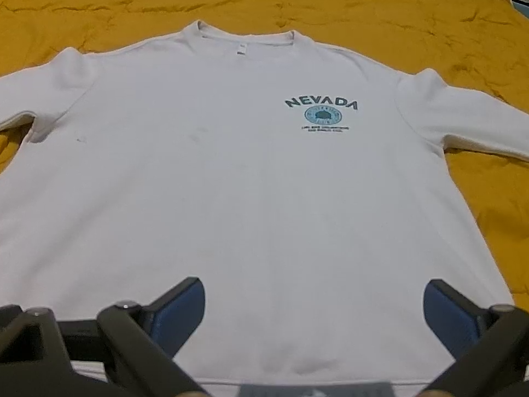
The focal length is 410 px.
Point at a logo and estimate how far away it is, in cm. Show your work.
Location: (318, 114)
Endpoints: (305, 113), (342, 116)
Apparent span = √((342 - 305)² + (116 - 113)²) = 37 px
True span ≈ 4.7 cm
Depth = focal length × true span / apparent span = 410 × 4.7 / 37 = 52.1 cm
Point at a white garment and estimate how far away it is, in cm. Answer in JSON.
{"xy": [281, 168], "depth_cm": 41.8}
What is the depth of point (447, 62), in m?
0.725
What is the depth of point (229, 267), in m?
0.323
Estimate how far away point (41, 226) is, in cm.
31.5
